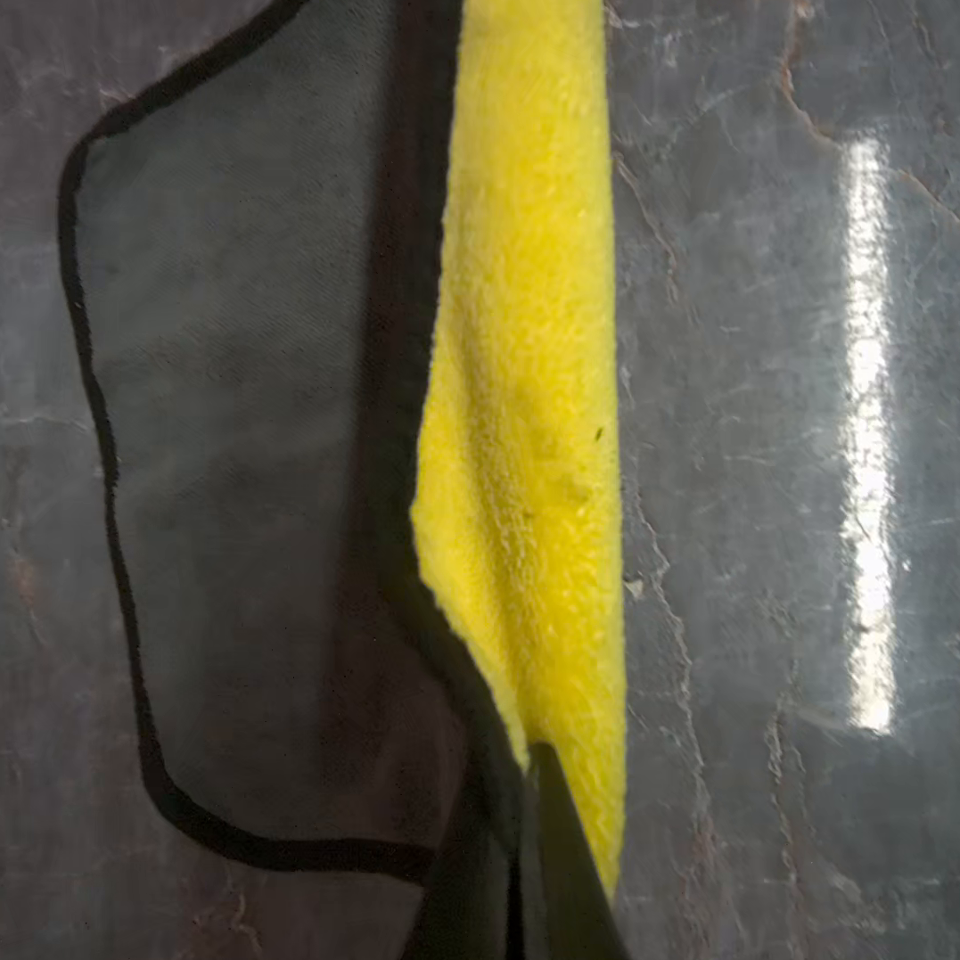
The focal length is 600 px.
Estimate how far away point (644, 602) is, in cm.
19.9
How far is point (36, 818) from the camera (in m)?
0.232
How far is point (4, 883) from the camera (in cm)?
23.1
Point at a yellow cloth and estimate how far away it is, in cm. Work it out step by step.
Location: (515, 510)
Edges: (426, 401), (616, 396)
Apparent size = √((616 - 426)² + (401 - 396)²) = 190 px
Actual size ≈ 3.3 cm
Distance from the camera = focal length × actual size / apparent size = 600 × 3.3 / 190 = 10.4 cm
